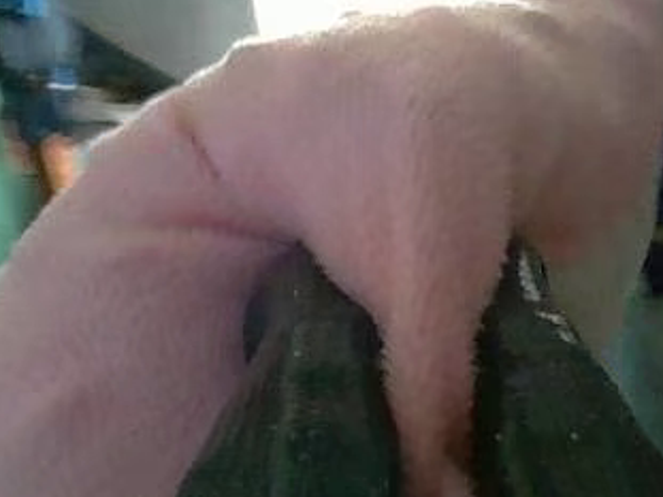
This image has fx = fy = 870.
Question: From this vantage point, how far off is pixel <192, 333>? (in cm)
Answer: 9.8

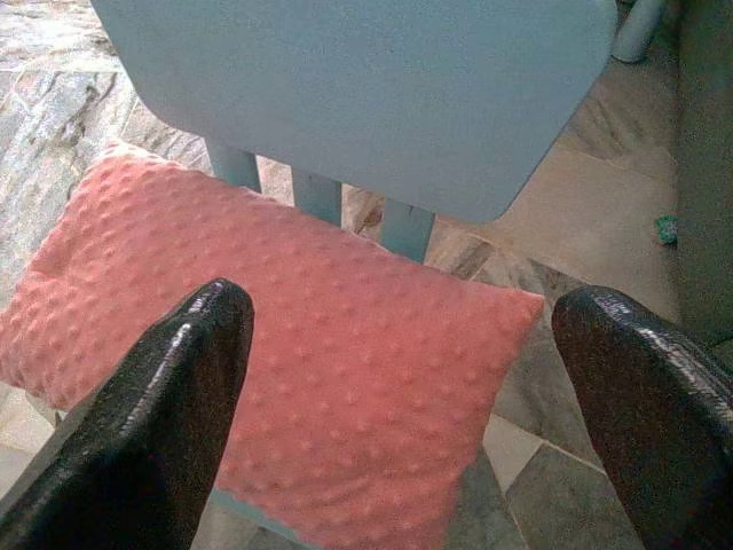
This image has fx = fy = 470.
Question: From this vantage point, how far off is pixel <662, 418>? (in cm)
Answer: 6.9

